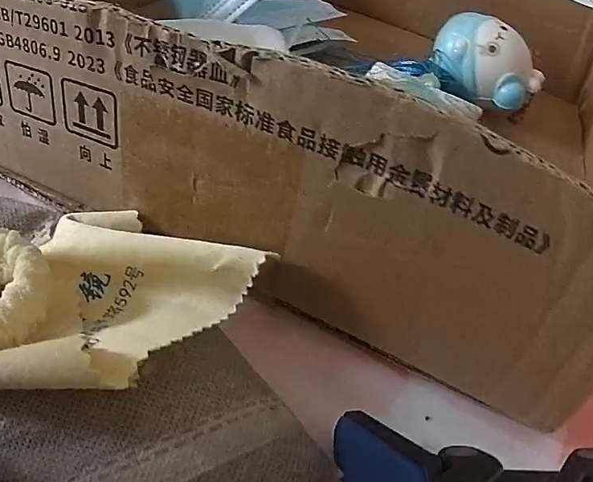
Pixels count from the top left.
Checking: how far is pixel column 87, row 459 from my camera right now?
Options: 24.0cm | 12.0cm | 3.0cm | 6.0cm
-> 12.0cm
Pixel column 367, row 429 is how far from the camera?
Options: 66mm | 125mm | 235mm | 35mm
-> 125mm
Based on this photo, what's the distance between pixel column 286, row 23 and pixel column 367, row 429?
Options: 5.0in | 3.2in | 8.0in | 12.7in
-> 8.0in
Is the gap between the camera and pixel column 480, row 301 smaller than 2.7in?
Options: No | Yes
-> No
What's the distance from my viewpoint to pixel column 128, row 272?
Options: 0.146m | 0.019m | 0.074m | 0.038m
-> 0.146m
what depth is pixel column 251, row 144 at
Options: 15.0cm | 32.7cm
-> 15.0cm
